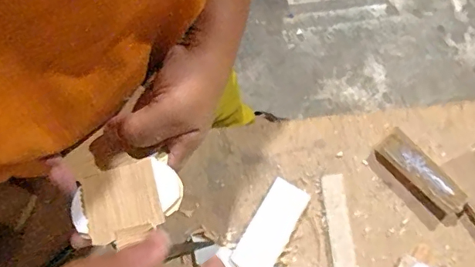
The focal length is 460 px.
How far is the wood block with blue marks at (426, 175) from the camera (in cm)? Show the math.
Opposite edges: (383, 139), (461, 214)
Actual span ≈ 10.2 cm
Apparent span = sqrt((461 - 383)^2 + (214 - 139)^2) = 108 px
Depth = focal length * actual span / apparent span = 460 * 10.2 / 108 = 43.4 cm
